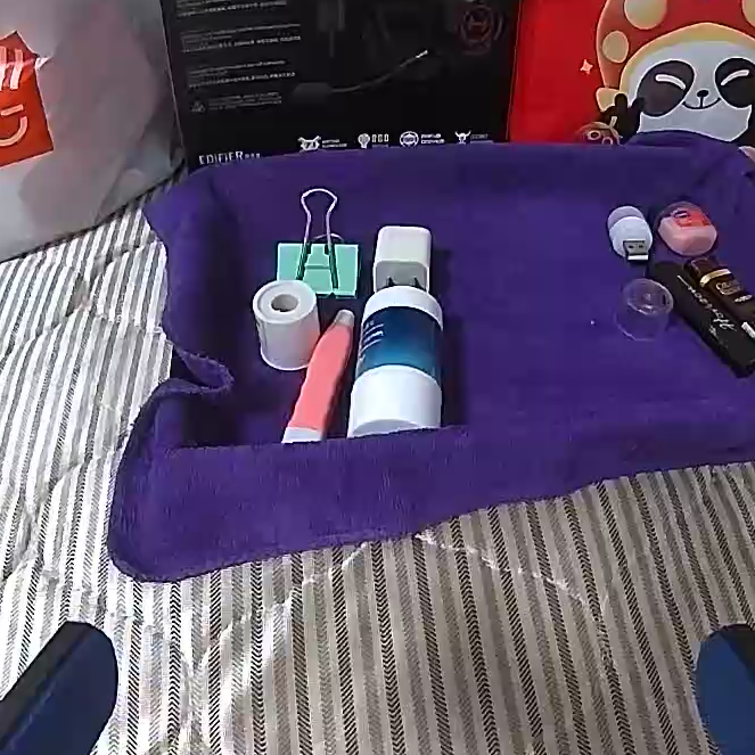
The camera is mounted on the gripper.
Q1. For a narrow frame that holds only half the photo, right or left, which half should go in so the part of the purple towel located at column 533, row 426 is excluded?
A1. left

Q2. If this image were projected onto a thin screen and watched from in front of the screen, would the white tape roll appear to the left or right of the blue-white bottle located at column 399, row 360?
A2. left

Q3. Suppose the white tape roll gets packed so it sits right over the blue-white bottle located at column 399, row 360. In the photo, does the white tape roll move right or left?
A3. right

